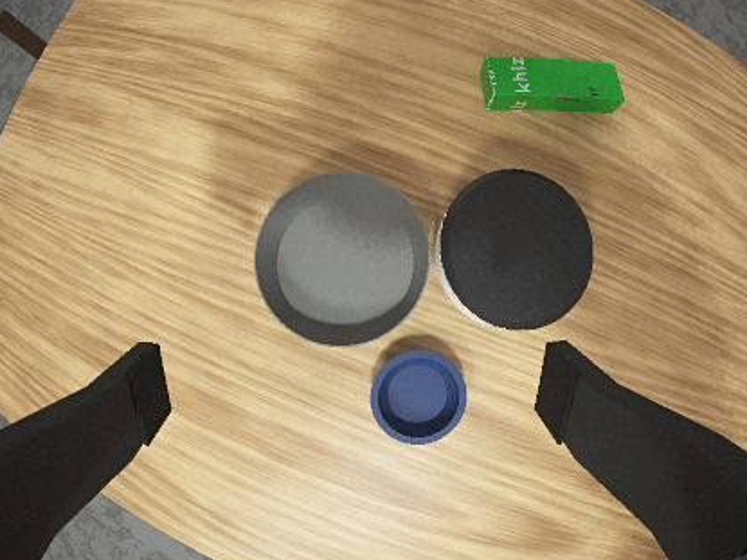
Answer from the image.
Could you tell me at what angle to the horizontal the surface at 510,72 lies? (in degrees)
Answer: About 0°.
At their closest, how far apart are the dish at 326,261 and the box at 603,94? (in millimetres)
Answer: About 83 mm.
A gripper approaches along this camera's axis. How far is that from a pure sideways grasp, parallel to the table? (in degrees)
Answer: About 85°.
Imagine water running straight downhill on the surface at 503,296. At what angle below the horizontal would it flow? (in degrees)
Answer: About 0°.
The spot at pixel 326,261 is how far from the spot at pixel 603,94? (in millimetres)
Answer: About 202 mm.
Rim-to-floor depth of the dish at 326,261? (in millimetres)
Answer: About 20 mm.
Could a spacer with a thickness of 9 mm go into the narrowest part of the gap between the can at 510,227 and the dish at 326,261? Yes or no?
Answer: No.
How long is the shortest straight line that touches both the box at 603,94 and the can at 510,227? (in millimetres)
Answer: About 49 mm.
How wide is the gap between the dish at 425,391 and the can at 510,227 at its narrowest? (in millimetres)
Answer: About 26 mm.
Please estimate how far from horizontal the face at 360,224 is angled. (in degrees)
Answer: About 0°.
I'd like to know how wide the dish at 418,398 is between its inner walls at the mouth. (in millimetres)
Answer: About 44 mm.
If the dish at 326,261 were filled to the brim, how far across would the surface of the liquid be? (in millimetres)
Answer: About 92 mm.
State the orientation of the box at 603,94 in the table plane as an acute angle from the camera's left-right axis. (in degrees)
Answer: About 3°.
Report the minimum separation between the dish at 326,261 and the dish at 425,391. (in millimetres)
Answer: About 14 mm.
